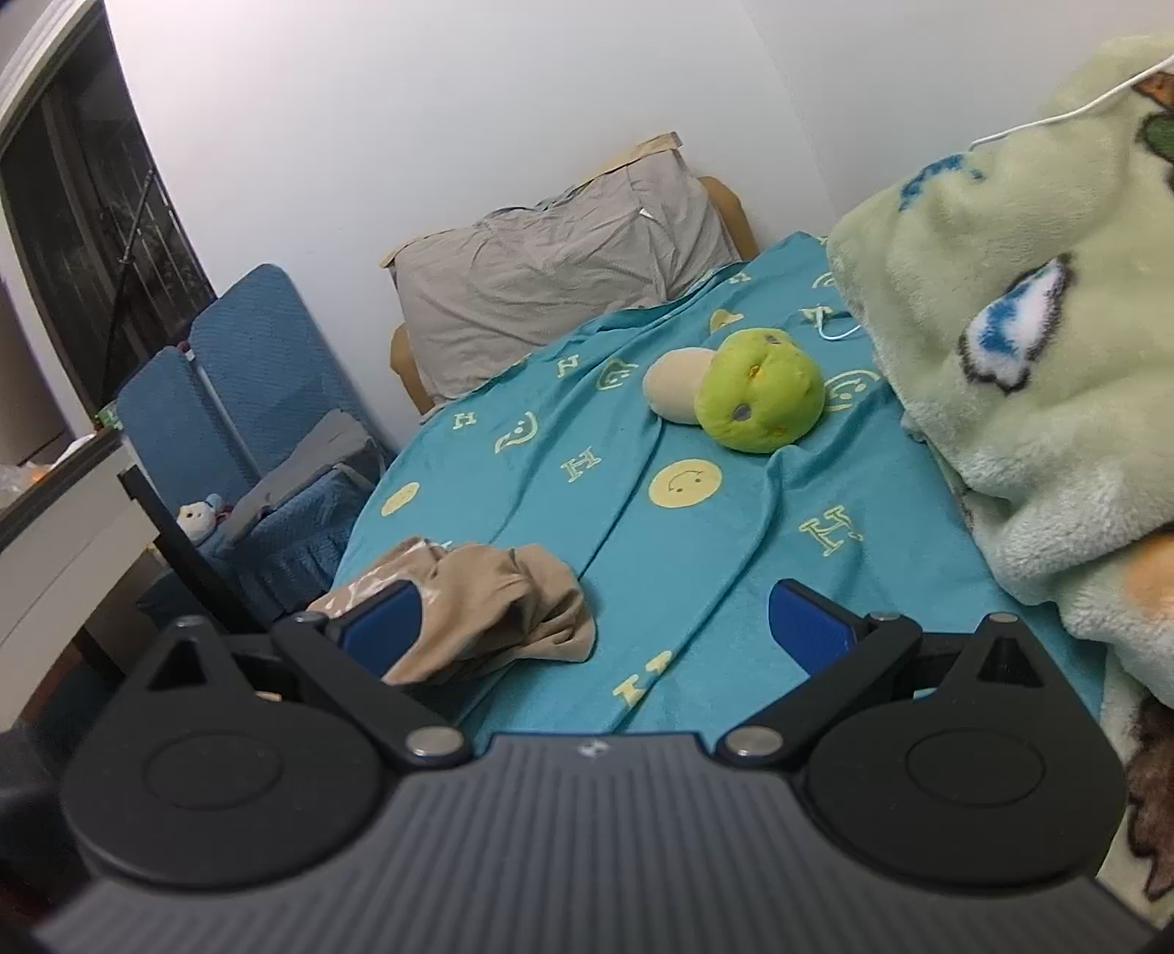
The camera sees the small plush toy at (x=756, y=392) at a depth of 466 mm.
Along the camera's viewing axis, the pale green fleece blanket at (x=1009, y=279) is 205 mm out.
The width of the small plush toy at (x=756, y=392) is 104 mm.
